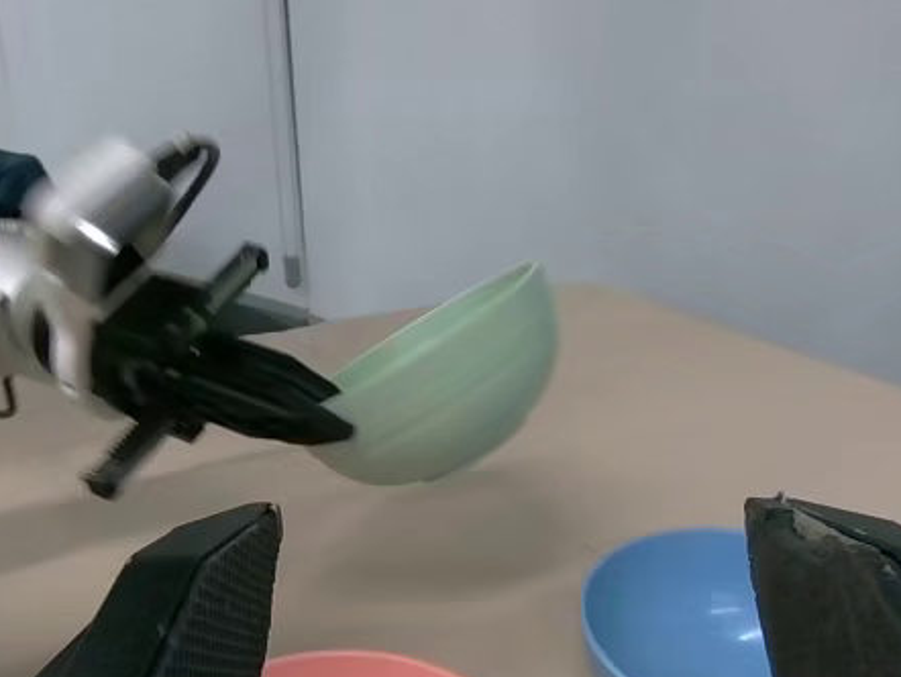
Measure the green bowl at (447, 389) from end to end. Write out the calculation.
Real size ≈ 12.4 cm
Edges: (325, 463), (555, 325)
Apparent size = √((555 - 325)² + (463 - 325)²) = 268 px
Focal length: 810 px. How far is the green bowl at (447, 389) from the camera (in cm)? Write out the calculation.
Depth = focal length × real size / apparent size = 810 × 12.4 / 268 = 37.5 cm
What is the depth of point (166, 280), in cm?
33.4
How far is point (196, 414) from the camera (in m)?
0.340
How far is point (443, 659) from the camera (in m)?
0.355
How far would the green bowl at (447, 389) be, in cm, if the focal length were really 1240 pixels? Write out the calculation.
Depth = focal length × real size / apparent size = 1240 × 12.4 / 268 = 57.4 cm
